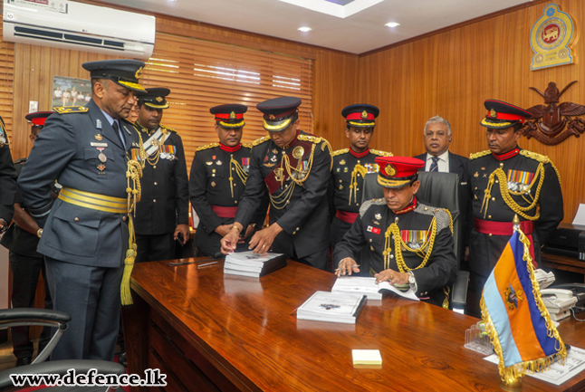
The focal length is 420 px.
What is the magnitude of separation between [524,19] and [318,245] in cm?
290

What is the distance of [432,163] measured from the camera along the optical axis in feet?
11.2

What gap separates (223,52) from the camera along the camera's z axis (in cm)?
461

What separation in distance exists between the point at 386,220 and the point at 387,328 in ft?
3.15

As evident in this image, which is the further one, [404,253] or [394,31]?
[394,31]

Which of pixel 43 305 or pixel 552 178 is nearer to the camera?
pixel 552 178

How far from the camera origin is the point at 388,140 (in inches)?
207

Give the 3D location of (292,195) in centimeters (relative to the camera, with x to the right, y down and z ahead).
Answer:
(0, -1, 264)

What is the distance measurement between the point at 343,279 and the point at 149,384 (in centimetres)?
104

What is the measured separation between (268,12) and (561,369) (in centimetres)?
386

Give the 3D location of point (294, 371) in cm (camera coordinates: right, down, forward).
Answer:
(1, 44, 107)

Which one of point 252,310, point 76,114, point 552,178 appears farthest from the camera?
point 552,178

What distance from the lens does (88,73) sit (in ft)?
12.7

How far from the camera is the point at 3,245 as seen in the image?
3.23 meters

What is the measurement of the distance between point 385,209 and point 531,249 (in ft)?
3.51

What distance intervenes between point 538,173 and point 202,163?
2.34 m

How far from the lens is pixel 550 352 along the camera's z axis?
41.3 inches

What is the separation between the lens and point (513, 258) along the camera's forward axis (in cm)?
106

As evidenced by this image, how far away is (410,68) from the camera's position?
4902 mm

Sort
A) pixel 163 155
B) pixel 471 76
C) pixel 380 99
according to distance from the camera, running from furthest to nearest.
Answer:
pixel 380 99 > pixel 471 76 > pixel 163 155

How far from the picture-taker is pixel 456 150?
4.39m

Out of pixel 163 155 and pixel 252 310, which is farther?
pixel 163 155

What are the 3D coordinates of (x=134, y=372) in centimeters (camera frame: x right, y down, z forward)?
(-79, 88, 211)
